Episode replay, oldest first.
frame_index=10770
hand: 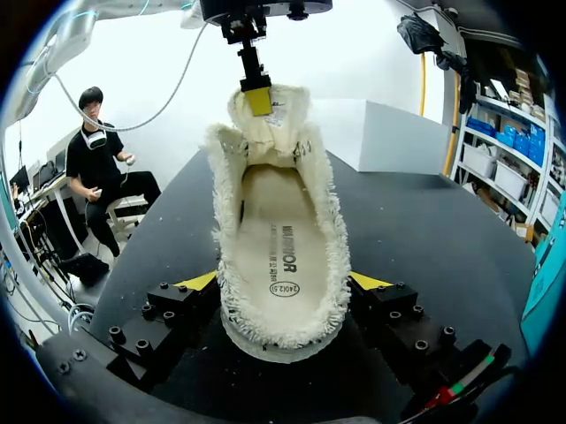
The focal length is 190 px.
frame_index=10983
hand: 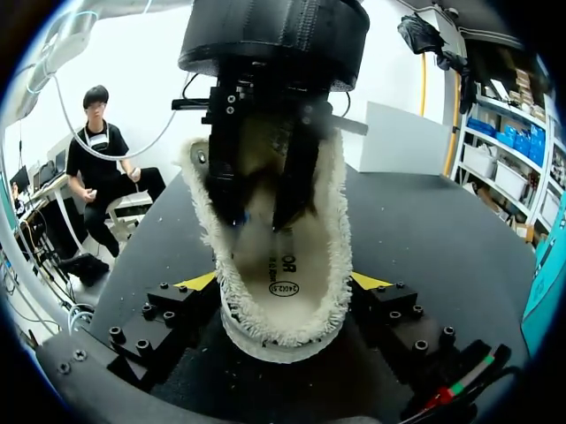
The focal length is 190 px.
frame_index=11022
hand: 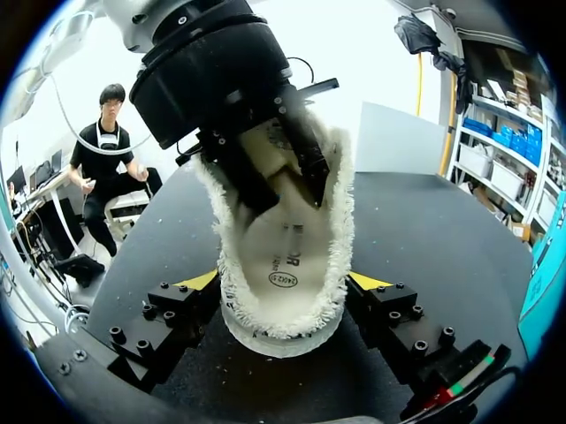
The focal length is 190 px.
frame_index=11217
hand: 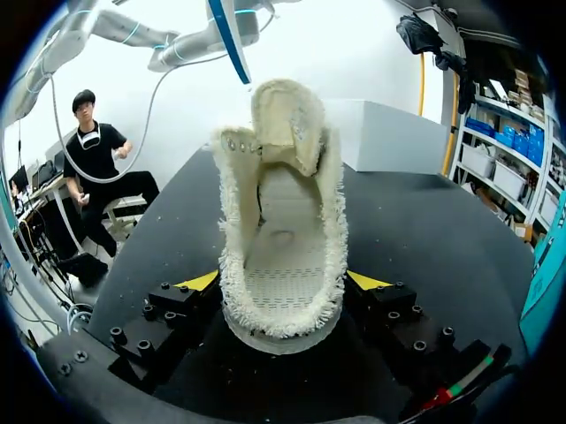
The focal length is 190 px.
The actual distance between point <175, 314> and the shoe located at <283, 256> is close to 8.8 centimeters.
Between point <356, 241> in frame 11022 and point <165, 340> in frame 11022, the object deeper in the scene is point <356, 241> in frame 11022.
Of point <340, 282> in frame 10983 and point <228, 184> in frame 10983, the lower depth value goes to point <340, 282> in frame 10983.
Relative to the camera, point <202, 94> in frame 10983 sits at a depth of 116.4 centimeters.
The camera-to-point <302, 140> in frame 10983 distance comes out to 11.5 centimeters.
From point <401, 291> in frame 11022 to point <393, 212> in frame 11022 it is 18.1 centimeters.
